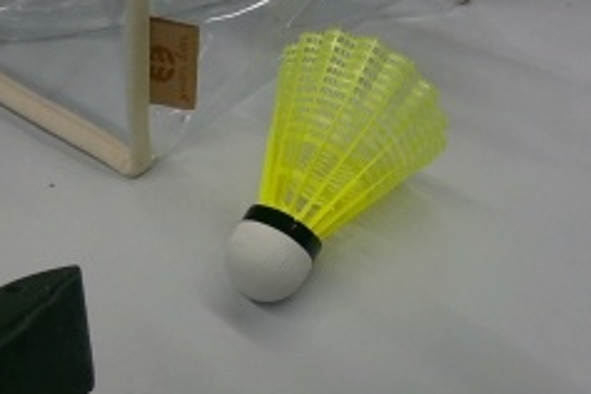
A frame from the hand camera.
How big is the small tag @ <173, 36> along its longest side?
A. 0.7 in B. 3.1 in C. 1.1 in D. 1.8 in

C

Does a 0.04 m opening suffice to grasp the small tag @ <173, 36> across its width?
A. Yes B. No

A

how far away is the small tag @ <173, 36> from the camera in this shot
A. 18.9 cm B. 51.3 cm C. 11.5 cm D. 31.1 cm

A

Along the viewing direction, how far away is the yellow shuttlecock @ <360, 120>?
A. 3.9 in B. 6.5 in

B

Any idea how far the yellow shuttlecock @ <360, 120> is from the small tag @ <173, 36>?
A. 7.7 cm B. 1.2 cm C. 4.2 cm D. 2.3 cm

A

